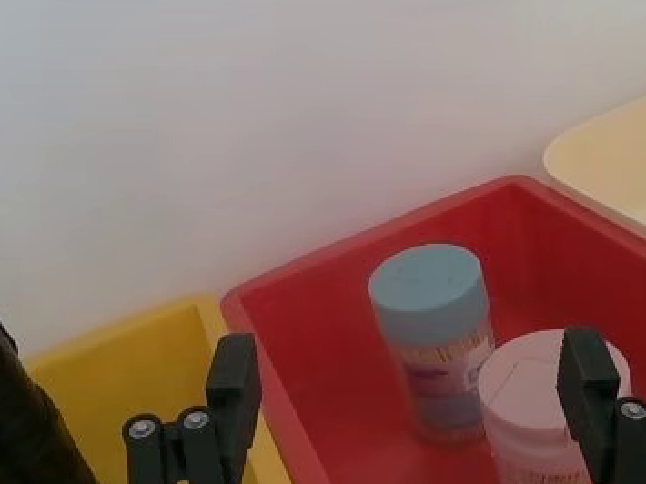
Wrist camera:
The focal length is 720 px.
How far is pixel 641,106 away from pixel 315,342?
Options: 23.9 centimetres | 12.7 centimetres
23.9 centimetres
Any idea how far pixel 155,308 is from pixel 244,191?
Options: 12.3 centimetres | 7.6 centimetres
7.6 centimetres
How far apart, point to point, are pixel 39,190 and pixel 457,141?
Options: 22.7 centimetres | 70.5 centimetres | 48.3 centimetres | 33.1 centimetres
22.7 centimetres
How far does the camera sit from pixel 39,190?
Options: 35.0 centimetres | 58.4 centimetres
35.0 centimetres
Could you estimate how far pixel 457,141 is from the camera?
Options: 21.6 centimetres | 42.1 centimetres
42.1 centimetres
